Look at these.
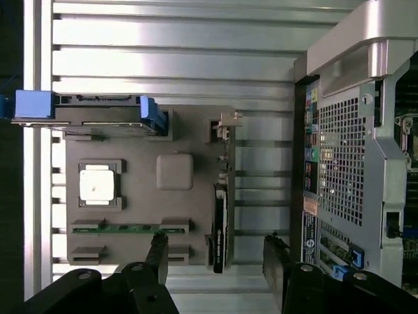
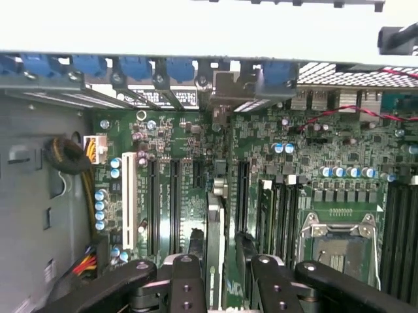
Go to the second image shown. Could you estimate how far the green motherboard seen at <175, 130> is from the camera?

23.2 cm

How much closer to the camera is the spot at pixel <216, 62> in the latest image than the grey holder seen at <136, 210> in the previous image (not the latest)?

24.2 cm

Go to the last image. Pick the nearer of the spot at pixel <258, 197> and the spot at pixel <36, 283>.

The spot at pixel <36, 283>

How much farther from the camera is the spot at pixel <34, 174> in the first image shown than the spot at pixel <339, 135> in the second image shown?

12.3 cm

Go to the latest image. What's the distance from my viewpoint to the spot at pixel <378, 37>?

8.2 cm

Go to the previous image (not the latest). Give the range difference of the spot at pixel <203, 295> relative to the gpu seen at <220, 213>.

8.7 cm

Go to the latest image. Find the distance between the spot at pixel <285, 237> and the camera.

24.3 cm

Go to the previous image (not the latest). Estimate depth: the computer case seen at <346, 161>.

26.2 cm

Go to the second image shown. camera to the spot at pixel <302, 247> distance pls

24.4 cm

